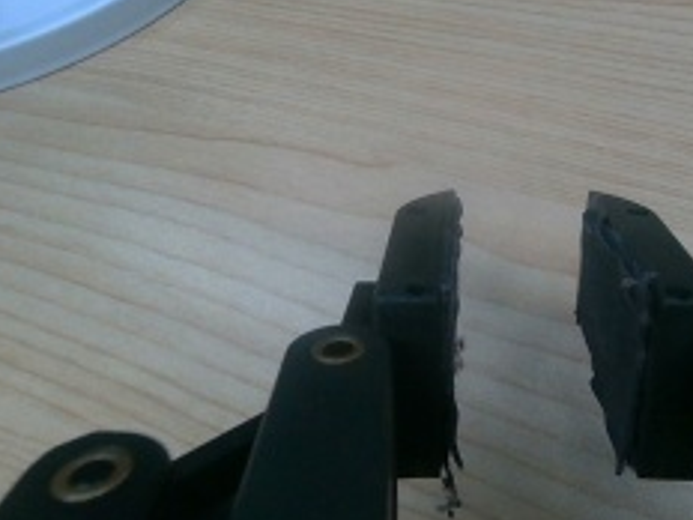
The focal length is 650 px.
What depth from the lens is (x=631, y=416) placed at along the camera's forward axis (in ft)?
0.24

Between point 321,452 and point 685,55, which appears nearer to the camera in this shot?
point 321,452

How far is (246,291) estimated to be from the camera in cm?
15.3

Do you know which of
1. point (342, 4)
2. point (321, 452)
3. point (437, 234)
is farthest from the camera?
point (342, 4)

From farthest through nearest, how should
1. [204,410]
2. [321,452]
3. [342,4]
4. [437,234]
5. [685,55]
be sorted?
[342,4], [685,55], [204,410], [437,234], [321,452]

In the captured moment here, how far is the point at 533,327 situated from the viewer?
0.14 m

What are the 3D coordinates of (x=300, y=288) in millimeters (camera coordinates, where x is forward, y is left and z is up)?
(151, 10, -6)

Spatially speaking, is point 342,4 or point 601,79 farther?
point 342,4

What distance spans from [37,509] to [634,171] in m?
0.14

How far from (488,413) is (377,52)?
0.370 ft

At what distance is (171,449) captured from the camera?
0.13 m

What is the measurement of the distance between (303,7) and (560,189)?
0.11 meters

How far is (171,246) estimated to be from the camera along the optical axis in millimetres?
164

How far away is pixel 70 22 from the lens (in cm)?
20.1

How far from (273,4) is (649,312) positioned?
0.18 meters

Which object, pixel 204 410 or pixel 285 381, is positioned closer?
pixel 285 381

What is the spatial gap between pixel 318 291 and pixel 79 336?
0.05 m

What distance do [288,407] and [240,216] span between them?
10.4 cm

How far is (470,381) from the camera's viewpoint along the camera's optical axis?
132 millimetres

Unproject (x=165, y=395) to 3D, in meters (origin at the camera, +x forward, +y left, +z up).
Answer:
(0.143, 0.036, -0.028)

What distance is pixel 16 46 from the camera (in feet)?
0.65

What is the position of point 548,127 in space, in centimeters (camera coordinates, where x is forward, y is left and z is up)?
(16.4, -5.3, 3.5)

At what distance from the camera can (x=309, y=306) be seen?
0.485ft
